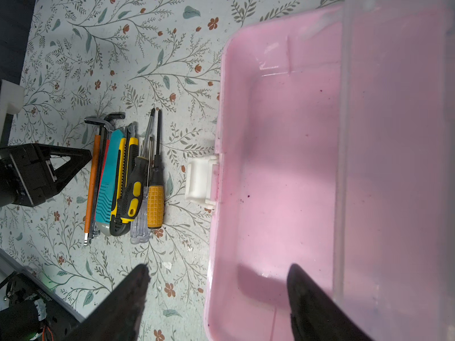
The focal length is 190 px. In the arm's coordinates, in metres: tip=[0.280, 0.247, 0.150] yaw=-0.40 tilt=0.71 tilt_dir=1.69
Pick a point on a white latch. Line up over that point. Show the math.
White latch: at (202, 167)
Spot straight below the gripper: (262, 228)
Error right in the picture ≈ -0.058 m
Error up in the picture ≈ 0.065 m
Picture right, in the arm's axes = (cos(yaw), sin(yaw)) = (cos(-0.40), sin(-0.40)) = (0.921, -0.389)
Picture up, in the arm's axes = (-sin(yaw), cos(yaw)) = (0.389, 0.921)
Move = error right · picture right + error up · picture up = -0.058 · (0.921, -0.389) + 0.065 · (0.389, 0.921) = (-0.028, 0.082) m
Goal = tip + move = (0.280, 0.247) + (-0.028, 0.082) = (0.252, 0.329) m
Distance to move = √((-0.028)² + 0.082²) = 0.087 m
Lined up before the move (within 0.02 m)? 0.087 ≥ 0.02, so no
